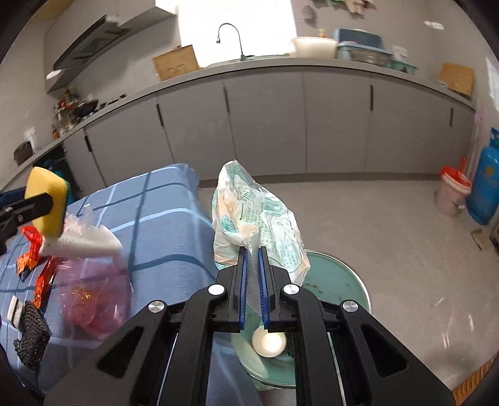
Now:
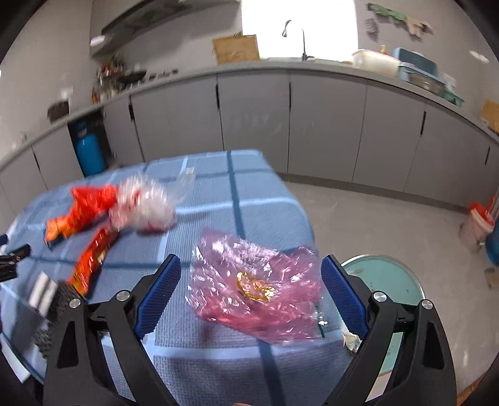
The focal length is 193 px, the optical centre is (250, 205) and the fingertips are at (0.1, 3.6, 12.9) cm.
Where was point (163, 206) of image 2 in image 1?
[79, 236]
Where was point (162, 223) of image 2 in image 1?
[83, 248]
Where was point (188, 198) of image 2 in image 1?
[108, 222]
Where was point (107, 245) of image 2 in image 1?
[54, 269]
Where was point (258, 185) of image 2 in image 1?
[162, 199]
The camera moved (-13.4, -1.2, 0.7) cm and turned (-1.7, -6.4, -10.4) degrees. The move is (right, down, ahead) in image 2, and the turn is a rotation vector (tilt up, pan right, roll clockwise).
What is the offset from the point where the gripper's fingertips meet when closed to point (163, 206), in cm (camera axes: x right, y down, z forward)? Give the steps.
In image 1: (79, 236)
Lens distortion: too large to triangulate
Estimated depth ≈ 23.6 cm
Right of the camera ≈ -11.4 cm
Down from the camera ≈ 0.2 cm
From the fingertips = (right, down, depth) − fingertips = (-11.4, 0.2, 23.6) − (0.1, 3.6, 12.9) = (-11.5, -3.4, 10.7) cm
Between the fingers? no
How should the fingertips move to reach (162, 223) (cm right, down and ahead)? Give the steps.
In image 1: (83, 248)
Lens distortion: too large to triangulate
Estimated depth ≈ 24.5 cm
Right of the camera ≈ -12.0 cm
Down from the camera ≈ 2.5 cm
From the fingertips = (right, down, depth) − fingertips = (-12.0, 2.5, 24.5) − (0.1, 3.6, 12.9) = (-12.1, -1.1, 11.6) cm
Between the fingers? no
